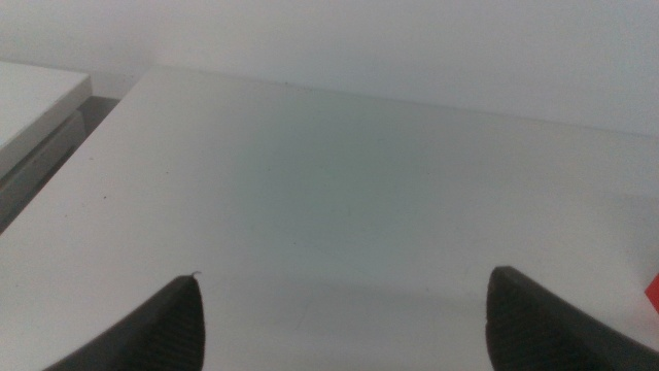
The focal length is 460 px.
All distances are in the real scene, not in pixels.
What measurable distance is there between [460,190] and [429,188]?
32mm

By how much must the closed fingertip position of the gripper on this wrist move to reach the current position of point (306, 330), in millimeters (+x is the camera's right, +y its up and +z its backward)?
(-22, -62, -180)

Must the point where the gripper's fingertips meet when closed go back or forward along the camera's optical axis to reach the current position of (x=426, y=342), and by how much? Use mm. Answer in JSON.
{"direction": "forward", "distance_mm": 185}

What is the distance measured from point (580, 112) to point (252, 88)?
436 millimetres

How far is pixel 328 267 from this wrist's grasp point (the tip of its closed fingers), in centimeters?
23.1

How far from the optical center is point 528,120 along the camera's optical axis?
2.064 ft

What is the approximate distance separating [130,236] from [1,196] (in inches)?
6.71

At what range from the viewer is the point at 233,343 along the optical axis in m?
0.28

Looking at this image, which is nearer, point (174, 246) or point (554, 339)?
point (554, 339)

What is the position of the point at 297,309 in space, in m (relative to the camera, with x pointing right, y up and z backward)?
(-0.025, -0.081, -0.312)

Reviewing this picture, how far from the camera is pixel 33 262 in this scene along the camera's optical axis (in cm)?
31.4

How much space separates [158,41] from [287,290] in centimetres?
41.2

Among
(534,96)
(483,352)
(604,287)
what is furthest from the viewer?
(534,96)

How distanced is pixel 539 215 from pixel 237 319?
0.978 ft

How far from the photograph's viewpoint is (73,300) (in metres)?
0.29

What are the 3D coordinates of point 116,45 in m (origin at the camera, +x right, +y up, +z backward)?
(-0.275, 0.180, -0.592)

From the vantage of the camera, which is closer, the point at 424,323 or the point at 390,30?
the point at 424,323

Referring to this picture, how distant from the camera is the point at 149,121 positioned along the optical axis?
490 mm

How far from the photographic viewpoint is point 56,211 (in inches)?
14.07

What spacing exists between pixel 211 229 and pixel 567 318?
0.31 m

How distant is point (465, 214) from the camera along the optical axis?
0.43 metres

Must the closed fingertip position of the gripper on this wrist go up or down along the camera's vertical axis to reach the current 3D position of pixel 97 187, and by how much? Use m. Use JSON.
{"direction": "up", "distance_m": 0.030}

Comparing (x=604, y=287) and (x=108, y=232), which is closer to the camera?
(x=108, y=232)

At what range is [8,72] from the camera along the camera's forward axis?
0.54 m

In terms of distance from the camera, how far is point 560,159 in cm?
54.8

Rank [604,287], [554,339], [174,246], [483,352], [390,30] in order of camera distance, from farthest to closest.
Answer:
[390,30] > [604,287] > [174,246] > [483,352] > [554,339]

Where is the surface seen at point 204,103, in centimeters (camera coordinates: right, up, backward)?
(-15.0, 9.8, -53.9)
